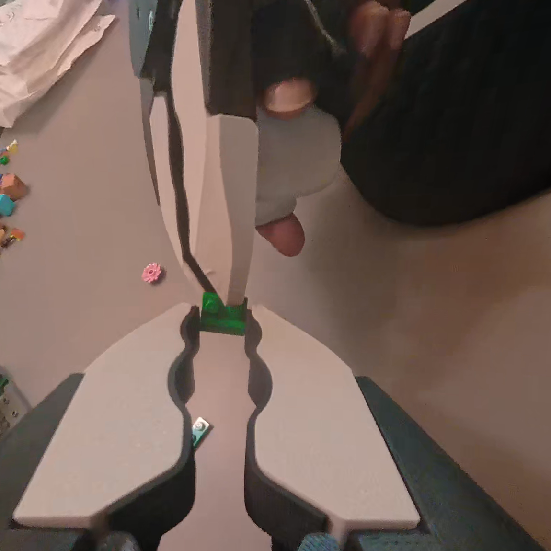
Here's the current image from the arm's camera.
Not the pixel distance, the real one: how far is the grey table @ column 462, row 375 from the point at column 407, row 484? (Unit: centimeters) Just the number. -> 12.8
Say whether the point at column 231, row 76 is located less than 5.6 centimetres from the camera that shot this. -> No
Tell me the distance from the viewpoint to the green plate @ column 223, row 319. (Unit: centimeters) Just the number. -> 13.3
